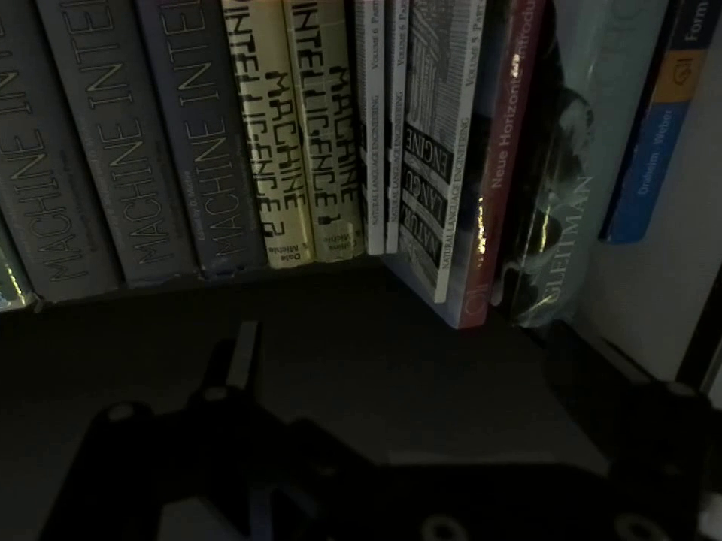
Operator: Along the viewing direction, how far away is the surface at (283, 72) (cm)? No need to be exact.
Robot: 25 cm
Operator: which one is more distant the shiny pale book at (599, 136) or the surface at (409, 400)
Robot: the surface at (409, 400)
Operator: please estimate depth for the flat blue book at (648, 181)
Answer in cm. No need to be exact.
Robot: 29 cm
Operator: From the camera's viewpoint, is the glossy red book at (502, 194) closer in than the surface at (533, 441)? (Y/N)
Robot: Y
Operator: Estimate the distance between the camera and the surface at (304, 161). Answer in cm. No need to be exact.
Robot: 27 cm
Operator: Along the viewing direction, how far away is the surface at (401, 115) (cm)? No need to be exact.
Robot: 26 cm
